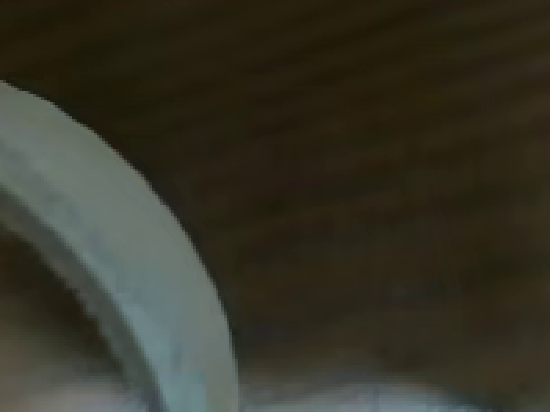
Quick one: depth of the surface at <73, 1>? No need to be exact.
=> roughly 11 centimeters
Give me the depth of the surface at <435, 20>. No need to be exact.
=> roughly 11 centimeters
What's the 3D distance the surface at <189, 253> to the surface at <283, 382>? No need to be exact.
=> roughly 2 centimeters
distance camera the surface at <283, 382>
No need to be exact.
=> roughly 11 centimeters
